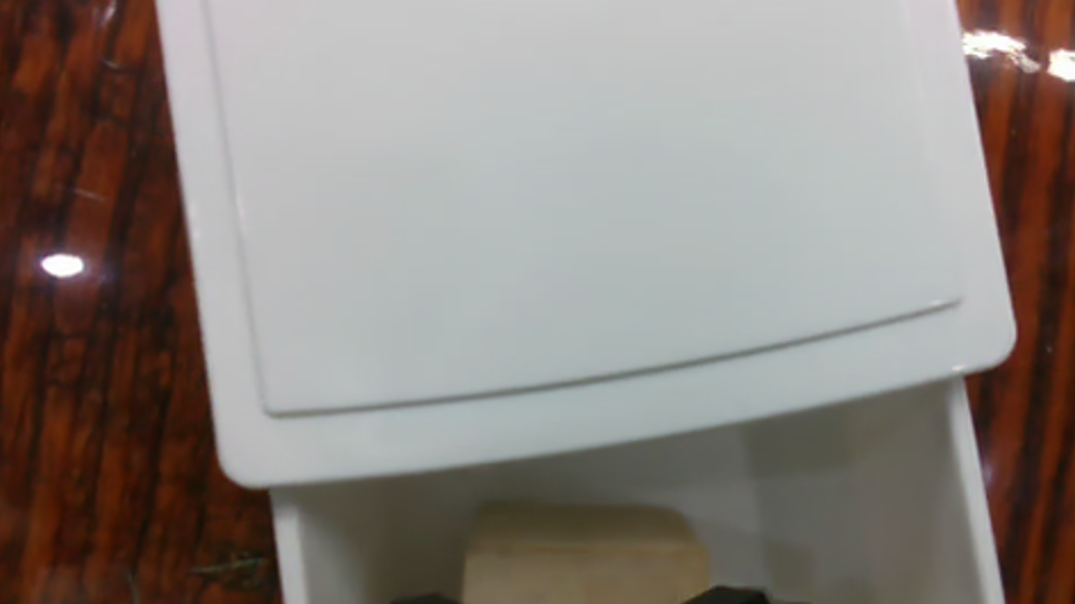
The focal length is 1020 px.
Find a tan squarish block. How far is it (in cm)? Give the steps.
Pixel: (580, 568)
Opposite edges: (464, 573), (707, 573)
Apparent size = 707 - 464 = 243 px
Actual size ~ 5.7 cm
Depth = focal length * actual size / apparent size = 1020 * 5.7 / 243 = 23.9 cm
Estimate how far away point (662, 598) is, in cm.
24.1
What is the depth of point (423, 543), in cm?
29.9
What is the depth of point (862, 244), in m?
0.209
